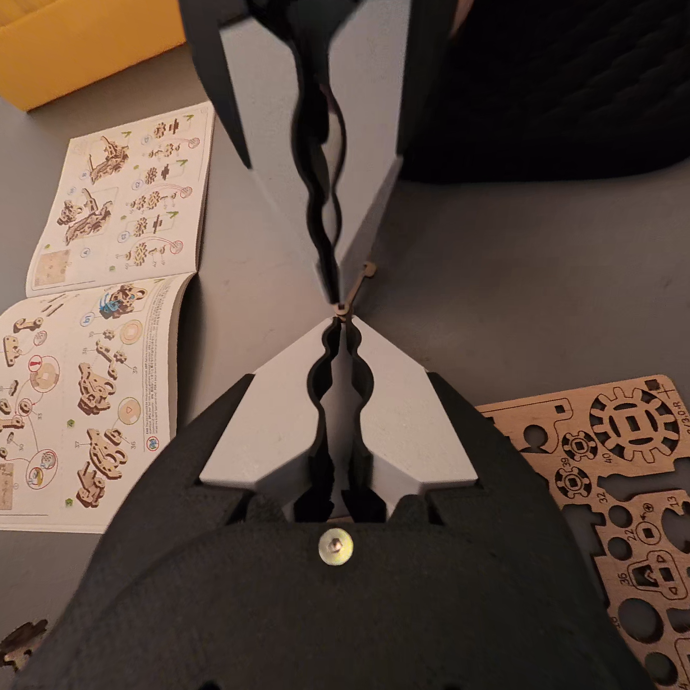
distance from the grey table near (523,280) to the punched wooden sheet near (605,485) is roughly 3.8 inches
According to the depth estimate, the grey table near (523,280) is 5.8 inches from the camera.
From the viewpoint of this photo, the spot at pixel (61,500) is 6.4 inches away.
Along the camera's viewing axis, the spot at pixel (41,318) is 7.4 inches out.
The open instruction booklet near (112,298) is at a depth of 7.2 inches.
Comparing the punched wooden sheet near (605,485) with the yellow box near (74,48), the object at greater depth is the yellow box.
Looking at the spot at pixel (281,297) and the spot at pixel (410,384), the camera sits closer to the spot at pixel (410,384).
